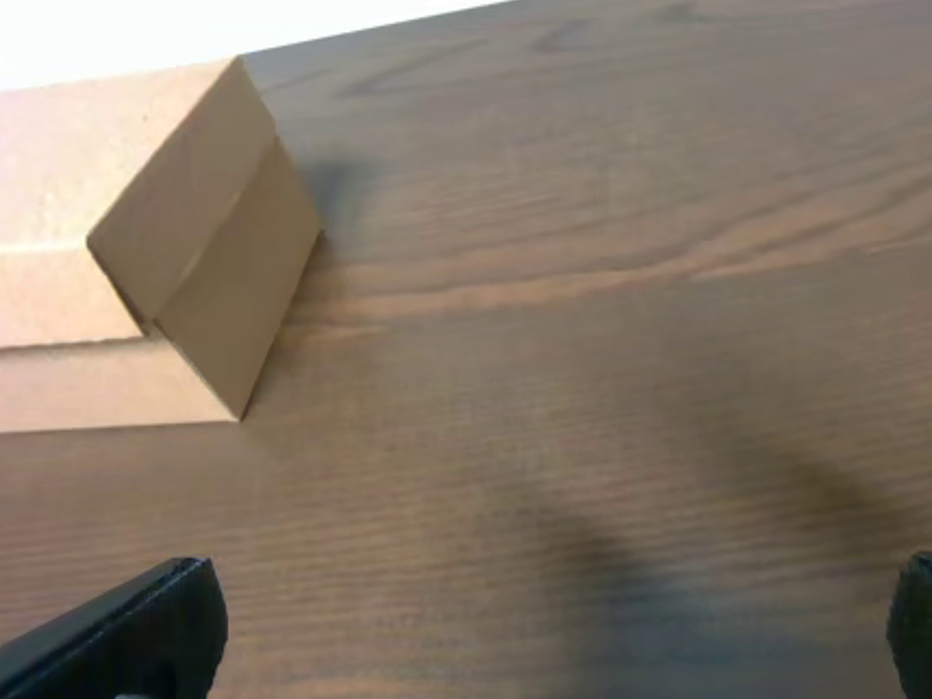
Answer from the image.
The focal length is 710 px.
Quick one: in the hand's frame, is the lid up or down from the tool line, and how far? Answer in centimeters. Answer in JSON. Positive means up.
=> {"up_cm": 1.9}
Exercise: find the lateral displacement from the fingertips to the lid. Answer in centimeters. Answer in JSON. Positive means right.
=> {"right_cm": -18.1}
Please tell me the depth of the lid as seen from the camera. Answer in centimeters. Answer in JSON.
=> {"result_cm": 25.0}
